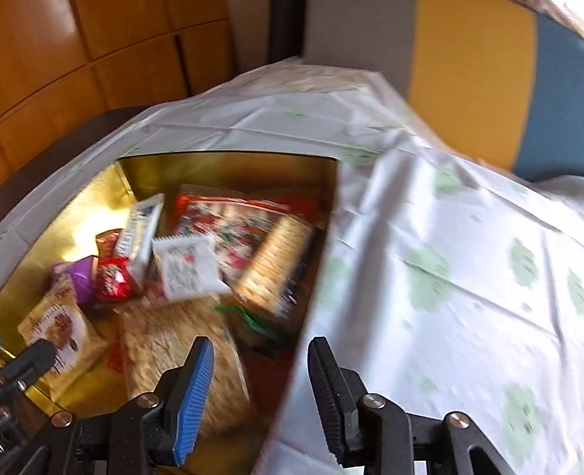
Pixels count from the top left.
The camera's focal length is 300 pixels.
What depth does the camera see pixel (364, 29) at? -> 0.737 m
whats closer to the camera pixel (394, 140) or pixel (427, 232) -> pixel (427, 232)
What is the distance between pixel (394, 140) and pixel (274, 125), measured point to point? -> 0.181 m
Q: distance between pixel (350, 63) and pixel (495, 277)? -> 0.839 m
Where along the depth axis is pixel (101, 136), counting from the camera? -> 0.540 m
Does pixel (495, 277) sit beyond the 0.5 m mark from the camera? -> no
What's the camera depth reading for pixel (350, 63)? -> 0.822 m
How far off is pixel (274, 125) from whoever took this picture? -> 0.439 m
